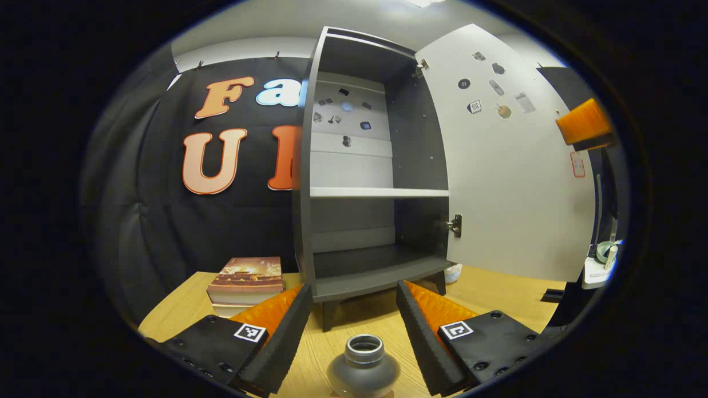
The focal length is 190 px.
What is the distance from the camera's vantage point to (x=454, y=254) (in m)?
0.38

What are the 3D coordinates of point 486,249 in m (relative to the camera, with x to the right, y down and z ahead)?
(0.285, 0.119, 0.304)

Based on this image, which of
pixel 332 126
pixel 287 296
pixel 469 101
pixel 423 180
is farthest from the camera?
pixel 332 126

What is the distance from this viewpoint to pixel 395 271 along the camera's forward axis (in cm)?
38.7

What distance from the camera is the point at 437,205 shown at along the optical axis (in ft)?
1.48

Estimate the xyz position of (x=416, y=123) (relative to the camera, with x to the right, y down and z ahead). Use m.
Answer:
(0.203, -0.276, 0.520)

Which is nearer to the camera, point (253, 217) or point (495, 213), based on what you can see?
point (495, 213)

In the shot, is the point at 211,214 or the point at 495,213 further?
the point at 211,214

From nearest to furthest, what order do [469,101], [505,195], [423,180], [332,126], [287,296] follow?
[287,296] < [505,195] < [469,101] < [423,180] < [332,126]

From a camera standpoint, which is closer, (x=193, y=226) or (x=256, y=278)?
(x=256, y=278)

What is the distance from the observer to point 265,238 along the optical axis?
2.096ft

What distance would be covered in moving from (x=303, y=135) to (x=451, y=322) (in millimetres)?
323

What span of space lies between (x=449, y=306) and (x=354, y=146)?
59.3cm

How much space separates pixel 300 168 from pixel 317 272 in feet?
0.93

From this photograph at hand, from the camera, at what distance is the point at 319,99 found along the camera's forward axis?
1.905ft

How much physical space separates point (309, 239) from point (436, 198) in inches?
13.61

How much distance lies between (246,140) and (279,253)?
21.21 inches

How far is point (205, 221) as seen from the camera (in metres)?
0.55

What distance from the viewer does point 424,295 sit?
0.370 feet

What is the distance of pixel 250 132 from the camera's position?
2.075 feet

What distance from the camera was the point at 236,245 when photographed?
0.59m

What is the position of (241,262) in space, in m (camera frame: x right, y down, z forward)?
(-0.327, 0.209, 0.428)

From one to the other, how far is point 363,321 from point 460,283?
14.36 inches
